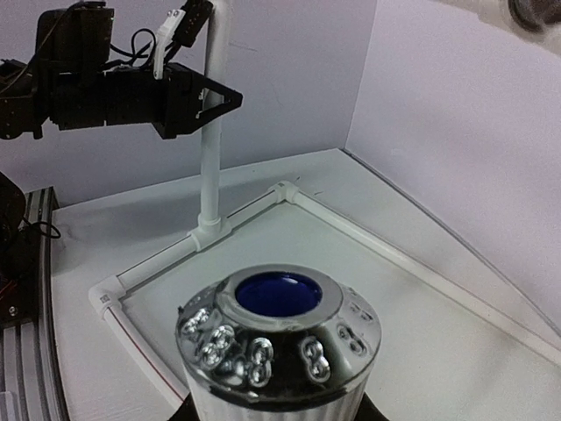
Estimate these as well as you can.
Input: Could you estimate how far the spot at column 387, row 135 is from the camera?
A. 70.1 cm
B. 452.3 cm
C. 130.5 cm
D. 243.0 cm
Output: A
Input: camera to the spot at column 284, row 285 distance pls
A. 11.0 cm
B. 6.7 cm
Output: B
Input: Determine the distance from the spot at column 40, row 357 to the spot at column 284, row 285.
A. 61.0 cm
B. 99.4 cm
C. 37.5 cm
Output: C
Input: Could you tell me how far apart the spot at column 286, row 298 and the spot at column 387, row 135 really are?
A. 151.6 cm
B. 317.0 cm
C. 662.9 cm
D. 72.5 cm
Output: D
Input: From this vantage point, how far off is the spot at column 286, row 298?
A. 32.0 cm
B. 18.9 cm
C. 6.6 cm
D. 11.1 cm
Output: C
